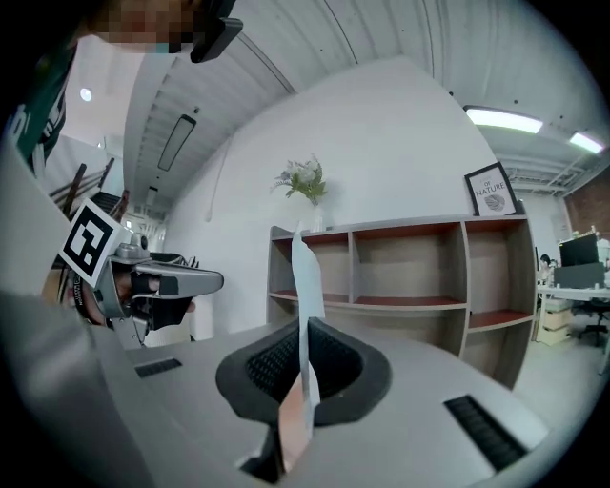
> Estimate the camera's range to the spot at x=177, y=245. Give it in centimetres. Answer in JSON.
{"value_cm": 180.0}
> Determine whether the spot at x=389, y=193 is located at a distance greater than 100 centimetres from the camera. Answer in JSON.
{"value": false}
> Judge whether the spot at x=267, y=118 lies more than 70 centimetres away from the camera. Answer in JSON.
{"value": true}
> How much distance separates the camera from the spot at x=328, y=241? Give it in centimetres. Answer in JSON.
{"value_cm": 55.2}
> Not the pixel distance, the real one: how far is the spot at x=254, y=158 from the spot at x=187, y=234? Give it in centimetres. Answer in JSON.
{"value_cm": 140.0}
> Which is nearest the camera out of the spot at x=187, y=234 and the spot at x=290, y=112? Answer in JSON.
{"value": "spot at x=290, y=112"}
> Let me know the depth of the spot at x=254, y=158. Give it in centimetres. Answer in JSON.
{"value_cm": 103.6}
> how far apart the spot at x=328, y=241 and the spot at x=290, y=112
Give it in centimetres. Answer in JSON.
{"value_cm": 119.2}
